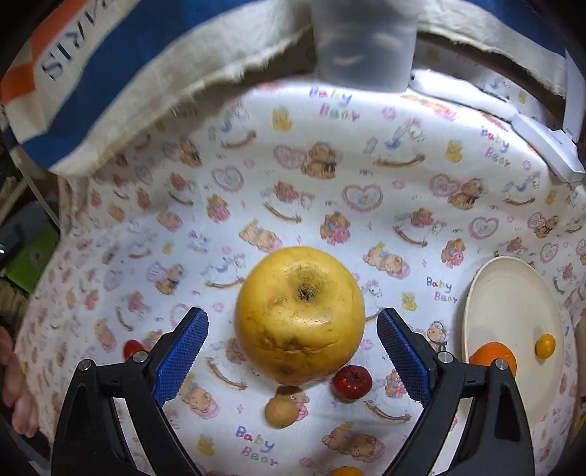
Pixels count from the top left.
The camera's distance to the spot at <184, 353> comes out to 7.9cm.
A straight line from the spot at <235, 103> to the spot at <286, 413> would be 22.8cm long.
Looking through the camera, the spot at <235, 103> is about 14.6cm away.
The camera depth at the spot at <471, 238> is 17.7cm.
